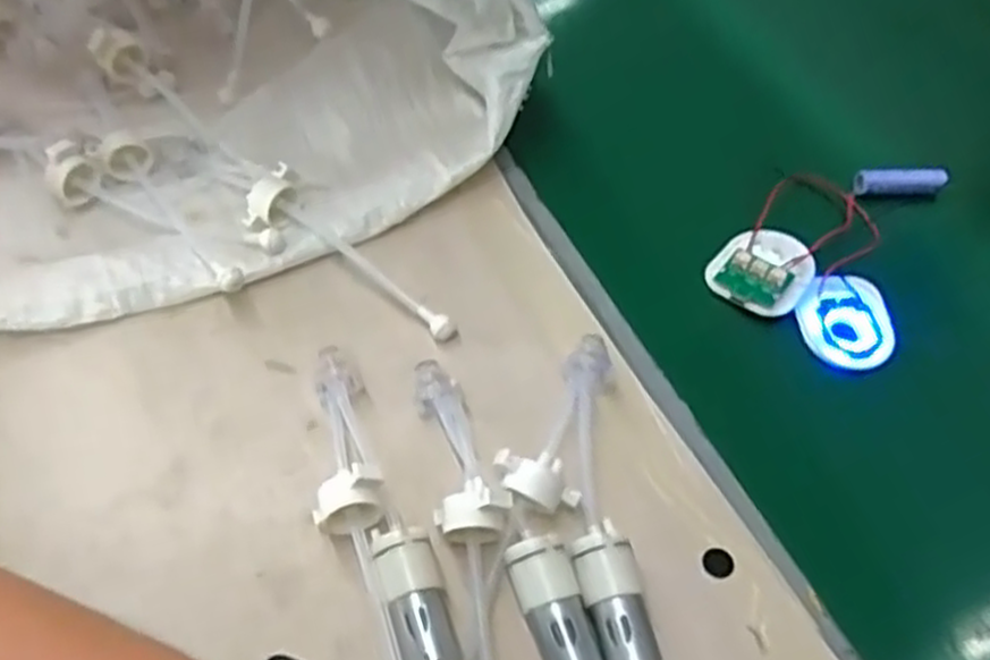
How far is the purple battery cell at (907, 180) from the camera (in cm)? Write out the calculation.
Endpoints: (853, 183), (948, 181)
Physical size ≈ 5.6 cm
Apparent size = √((948 - 853)² + (183 - 181)²) = 95 px
Focal length ≈ 850 px
Distance from the camera = focal length × physical size / apparent size = 850 × 5.6 / 95 = 50.1 cm
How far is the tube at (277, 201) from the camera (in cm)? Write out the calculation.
Endpoints: (264, 174), (442, 341)
Physical size ≈ 12.8 cm
Apparent size = √((442 - 264)² + (341 - 174)²) = 244 px
Distance from the camera = focal length × physical size / apparent size = 850 × 12.8 / 244 = 44.6 cm
